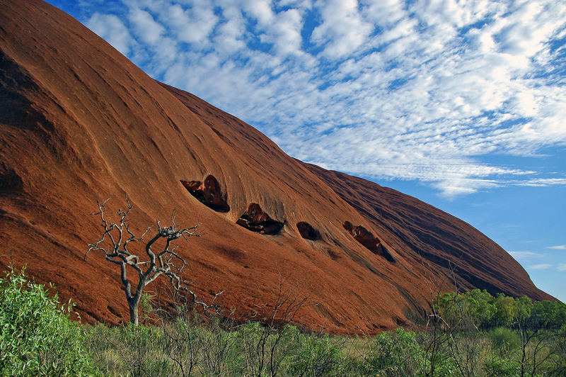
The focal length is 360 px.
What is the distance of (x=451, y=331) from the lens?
3252 mm

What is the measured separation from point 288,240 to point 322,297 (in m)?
8.26

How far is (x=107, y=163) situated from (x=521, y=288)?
2211 inches

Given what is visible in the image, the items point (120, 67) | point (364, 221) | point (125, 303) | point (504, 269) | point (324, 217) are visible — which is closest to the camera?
point (125, 303)

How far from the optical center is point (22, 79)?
727 inches

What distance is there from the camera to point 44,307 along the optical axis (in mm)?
4102

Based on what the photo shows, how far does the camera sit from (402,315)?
2761 cm

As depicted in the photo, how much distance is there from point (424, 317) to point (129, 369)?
2988cm

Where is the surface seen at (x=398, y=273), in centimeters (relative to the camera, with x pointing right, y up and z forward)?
(1193, -872, 3672)

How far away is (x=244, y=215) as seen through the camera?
29.1 meters

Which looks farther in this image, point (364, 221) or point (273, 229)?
point (364, 221)

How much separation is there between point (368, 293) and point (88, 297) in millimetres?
19474

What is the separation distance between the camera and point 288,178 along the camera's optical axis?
42.7 meters

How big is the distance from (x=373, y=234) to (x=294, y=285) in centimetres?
2695

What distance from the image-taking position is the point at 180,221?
20953mm

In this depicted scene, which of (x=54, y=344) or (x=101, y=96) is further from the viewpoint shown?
(x=101, y=96)

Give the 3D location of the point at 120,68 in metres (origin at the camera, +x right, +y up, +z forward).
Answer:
(-12.85, 9.49, 28.19)

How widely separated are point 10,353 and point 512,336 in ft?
57.7

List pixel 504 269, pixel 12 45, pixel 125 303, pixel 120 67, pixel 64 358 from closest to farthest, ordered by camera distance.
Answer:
pixel 64 358 < pixel 125 303 < pixel 12 45 < pixel 120 67 < pixel 504 269

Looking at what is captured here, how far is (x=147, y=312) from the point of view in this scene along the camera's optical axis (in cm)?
1205

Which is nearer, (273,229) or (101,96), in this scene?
(101,96)

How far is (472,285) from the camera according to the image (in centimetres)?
4984

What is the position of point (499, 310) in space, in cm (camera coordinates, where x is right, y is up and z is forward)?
(2026, -1141, 3328)
